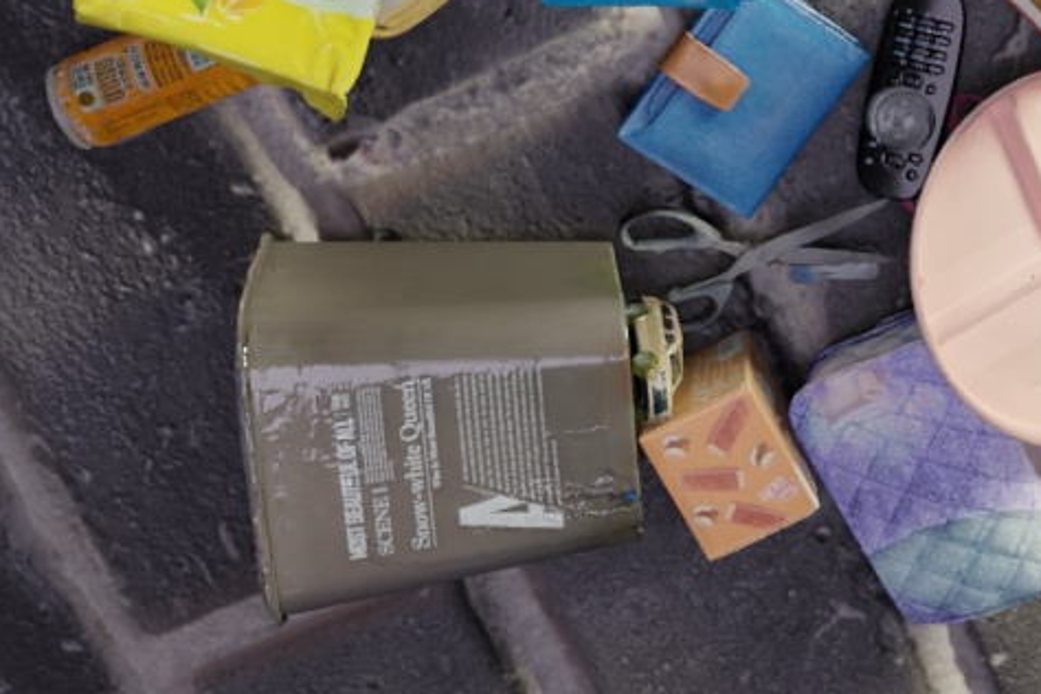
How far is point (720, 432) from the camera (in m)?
1.214
